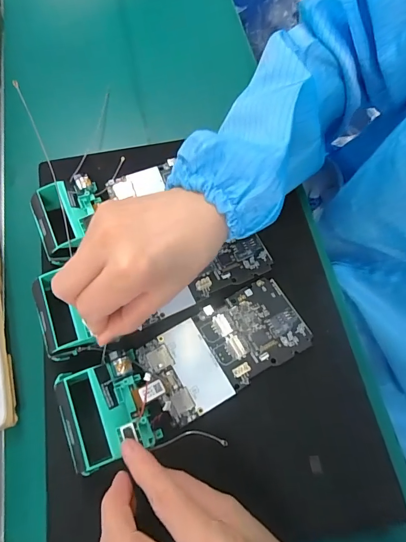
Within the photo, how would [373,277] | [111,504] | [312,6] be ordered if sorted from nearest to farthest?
1. [111,504]
2. [312,6]
3. [373,277]

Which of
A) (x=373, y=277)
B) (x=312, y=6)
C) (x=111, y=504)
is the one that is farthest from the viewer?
(x=373, y=277)

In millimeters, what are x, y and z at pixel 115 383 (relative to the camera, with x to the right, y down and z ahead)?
(-66, 82, 266)

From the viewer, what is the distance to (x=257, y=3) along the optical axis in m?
0.709

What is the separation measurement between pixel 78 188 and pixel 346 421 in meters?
0.288

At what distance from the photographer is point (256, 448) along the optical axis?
0.284m

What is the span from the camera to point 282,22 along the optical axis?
712mm

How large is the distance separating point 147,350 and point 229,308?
77 millimetres

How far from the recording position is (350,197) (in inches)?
13.09

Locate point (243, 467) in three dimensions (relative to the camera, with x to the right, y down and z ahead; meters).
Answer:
(0.027, 0.142, 0.279)

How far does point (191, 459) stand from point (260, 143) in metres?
0.227

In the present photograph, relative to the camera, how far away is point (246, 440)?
285mm

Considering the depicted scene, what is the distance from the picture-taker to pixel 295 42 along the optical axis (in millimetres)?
282

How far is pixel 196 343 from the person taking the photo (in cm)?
30.2

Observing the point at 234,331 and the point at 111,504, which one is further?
the point at 234,331

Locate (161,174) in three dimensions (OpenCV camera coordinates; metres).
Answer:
(-0.043, -0.096, 0.353)

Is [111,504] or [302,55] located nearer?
[111,504]

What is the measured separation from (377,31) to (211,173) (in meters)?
0.155

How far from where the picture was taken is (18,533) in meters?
0.255

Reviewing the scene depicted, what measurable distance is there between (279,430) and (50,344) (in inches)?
7.29

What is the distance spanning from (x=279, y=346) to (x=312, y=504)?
0.357ft

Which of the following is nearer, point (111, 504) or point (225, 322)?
point (111, 504)

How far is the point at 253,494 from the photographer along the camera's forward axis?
0.275m
